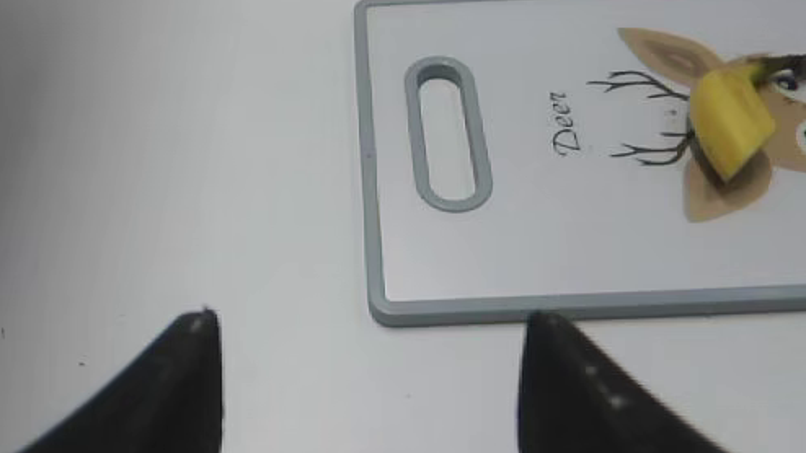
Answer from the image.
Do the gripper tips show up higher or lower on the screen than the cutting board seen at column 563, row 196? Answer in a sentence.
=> In the picture, the gripper tips appear lower than the cutting board seen at column 563, row 196.
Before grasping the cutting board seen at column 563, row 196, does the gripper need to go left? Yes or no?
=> No
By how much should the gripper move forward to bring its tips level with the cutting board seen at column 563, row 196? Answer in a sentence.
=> Looking down the gripper's axis, the fingertips are behind the cutting board seen at column 563, row 196 by 279 mm.
